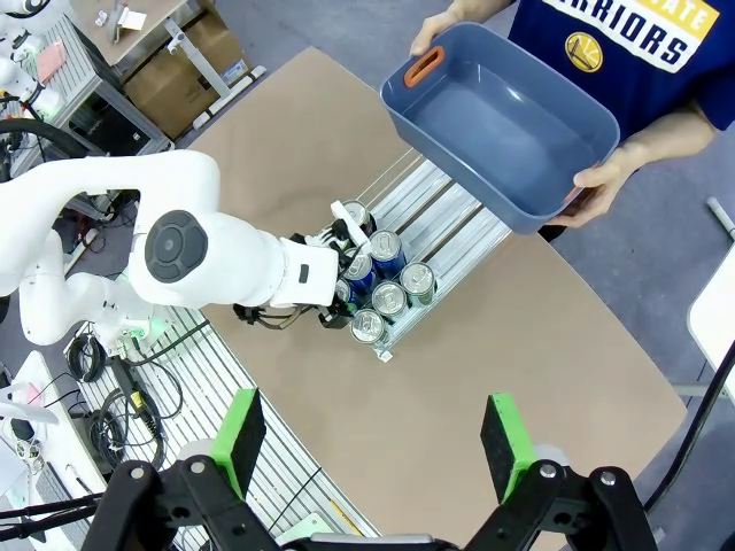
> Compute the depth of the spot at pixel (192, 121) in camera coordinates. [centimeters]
~195.7cm
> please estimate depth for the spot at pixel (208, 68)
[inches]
~64.6in
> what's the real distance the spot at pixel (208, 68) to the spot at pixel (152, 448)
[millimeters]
~1612mm
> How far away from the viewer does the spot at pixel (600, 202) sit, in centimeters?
~46.7cm
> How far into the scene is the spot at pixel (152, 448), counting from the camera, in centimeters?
~91.8cm
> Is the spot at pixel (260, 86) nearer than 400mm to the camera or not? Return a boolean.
false
